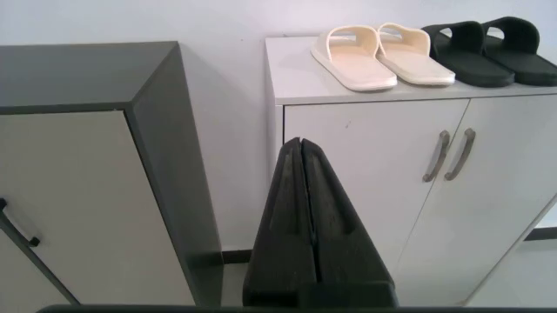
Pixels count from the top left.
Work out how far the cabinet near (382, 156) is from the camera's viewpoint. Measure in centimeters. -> 34.3 centimeters.
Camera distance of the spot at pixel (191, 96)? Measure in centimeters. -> Around 51.9 centimeters.
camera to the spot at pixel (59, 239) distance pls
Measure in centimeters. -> I'd estimate 38.3 centimeters.
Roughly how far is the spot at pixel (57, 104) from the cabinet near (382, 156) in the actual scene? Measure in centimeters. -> About 35.7 centimeters.
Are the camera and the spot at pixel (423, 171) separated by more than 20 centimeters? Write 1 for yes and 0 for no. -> 1
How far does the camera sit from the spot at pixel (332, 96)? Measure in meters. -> That's 0.297 meters.
